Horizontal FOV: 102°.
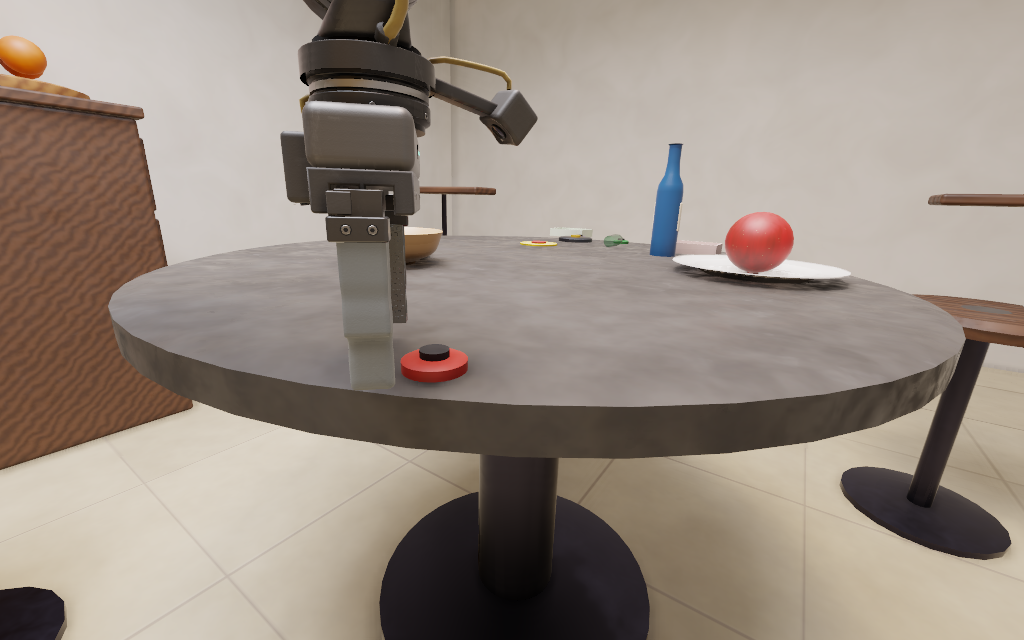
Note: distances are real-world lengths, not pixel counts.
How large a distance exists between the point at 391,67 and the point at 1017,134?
3.771 metres

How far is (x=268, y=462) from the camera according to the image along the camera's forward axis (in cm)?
149.4

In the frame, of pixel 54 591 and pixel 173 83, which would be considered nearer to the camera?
pixel 54 591

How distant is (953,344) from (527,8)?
14.839 feet

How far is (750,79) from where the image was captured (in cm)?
301.1

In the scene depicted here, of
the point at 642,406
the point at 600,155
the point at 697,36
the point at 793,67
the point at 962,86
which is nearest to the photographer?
the point at 642,406

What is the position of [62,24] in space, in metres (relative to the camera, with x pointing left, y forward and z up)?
(2.349, 2.174, 1.544)

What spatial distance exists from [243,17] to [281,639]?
359.6 cm

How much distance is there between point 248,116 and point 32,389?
227.1cm

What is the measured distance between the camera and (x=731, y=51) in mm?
3040

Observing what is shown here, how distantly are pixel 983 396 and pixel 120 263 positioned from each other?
13.363ft

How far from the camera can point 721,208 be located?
328.8cm

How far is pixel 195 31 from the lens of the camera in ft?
8.606

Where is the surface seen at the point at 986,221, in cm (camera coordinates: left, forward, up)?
(-286.0, 250.7, 59.4)

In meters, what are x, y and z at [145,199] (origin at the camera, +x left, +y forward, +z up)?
(1.399, 1.588, 0.460)

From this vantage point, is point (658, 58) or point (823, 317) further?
point (658, 58)

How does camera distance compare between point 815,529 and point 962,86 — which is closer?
point 815,529

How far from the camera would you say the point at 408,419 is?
0.253m

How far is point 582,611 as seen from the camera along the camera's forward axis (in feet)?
3.009

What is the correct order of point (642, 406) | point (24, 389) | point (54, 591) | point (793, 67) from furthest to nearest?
point (793, 67)
point (24, 389)
point (54, 591)
point (642, 406)

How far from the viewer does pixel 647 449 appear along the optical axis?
0.833 ft

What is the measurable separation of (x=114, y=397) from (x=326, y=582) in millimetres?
1277

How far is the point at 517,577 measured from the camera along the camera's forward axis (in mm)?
920
